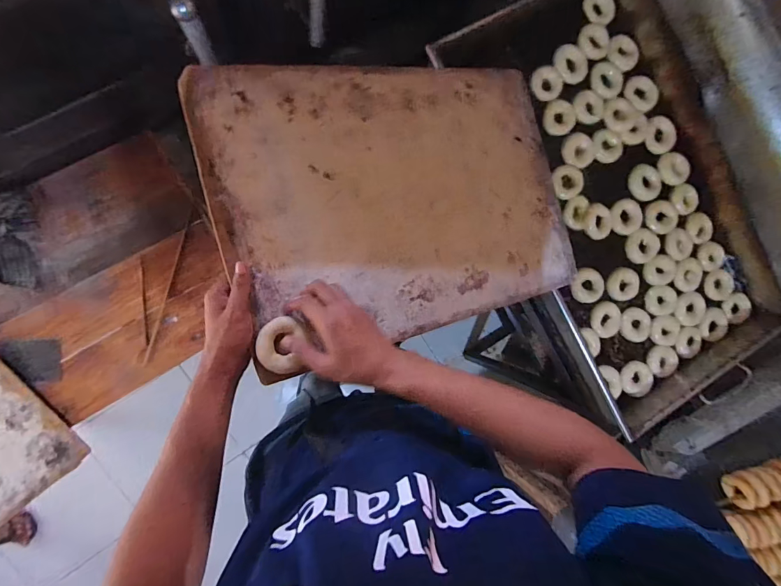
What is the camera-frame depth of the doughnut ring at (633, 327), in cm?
86.2
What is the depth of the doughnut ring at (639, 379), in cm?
85.6
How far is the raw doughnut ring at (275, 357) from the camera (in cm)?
50.8
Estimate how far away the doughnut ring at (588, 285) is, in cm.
83.4
